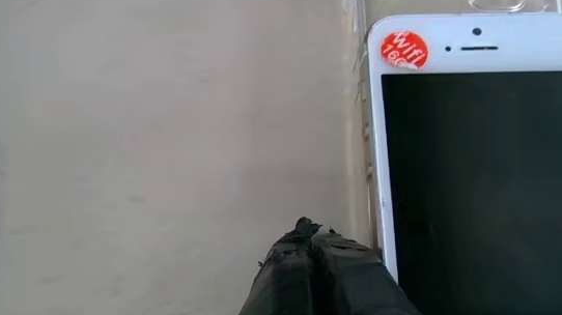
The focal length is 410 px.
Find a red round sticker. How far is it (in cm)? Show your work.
Pixel: (405, 51)
Opposite edges: (380, 46), (428, 51)
Apparent size = √((428 − 380)² + (51 − 46)²) = 48 px
Actual size ≈ 1.2 cm
Depth = focal length × actual size ÷ apparent size = 410 × 1.2 ÷ 48 = 10.2 cm
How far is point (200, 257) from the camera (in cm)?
10.6
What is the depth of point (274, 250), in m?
0.086
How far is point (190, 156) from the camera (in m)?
0.111
